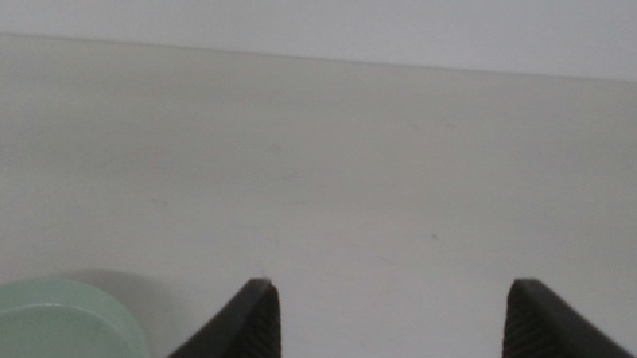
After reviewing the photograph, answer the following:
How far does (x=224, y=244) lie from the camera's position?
19.32 inches

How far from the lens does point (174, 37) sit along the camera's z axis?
680 mm

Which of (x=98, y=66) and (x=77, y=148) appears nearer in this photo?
(x=77, y=148)

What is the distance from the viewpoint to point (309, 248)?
0.48m

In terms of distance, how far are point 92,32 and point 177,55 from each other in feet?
0.36

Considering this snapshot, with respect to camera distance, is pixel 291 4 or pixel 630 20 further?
pixel 291 4

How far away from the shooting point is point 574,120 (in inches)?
21.92

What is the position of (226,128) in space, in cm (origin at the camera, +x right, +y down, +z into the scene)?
(-8.7, -4.8, 58.6)

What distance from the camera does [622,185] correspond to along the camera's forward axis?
499 millimetres

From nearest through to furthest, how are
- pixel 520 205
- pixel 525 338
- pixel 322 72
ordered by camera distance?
pixel 525 338 → pixel 520 205 → pixel 322 72

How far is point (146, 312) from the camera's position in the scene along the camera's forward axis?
1.494ft

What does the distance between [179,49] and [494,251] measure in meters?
0.41

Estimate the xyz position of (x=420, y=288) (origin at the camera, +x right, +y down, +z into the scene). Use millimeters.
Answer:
(75, 81, 447)

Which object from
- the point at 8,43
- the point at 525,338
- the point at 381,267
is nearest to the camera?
the point at 525,338

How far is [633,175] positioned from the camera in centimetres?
50.5

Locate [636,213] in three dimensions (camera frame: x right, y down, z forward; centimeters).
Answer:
(25.6, 2.8, 47.7)

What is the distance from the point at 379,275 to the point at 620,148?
0.831 ft

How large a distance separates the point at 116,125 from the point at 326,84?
207mm

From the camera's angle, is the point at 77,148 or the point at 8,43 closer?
the point at 77,148

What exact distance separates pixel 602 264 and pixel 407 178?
169 millimetres

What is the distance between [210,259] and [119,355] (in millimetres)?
93

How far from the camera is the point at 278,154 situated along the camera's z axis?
1.825 feet

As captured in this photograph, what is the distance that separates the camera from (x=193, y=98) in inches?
24.44
